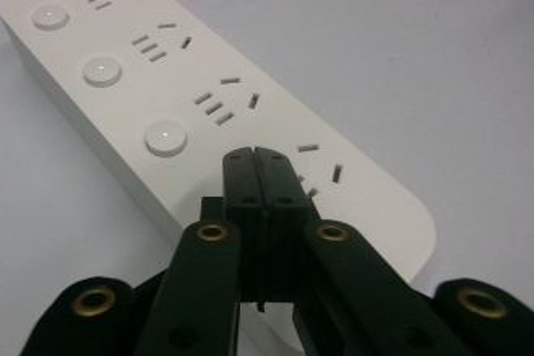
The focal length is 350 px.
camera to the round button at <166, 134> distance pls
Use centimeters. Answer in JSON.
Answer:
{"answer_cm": 12.6}
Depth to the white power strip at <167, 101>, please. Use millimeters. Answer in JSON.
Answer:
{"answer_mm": 135}
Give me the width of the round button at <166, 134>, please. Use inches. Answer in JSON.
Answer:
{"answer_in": 0.6}
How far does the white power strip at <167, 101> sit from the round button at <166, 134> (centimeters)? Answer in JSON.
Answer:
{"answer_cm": 1.7}
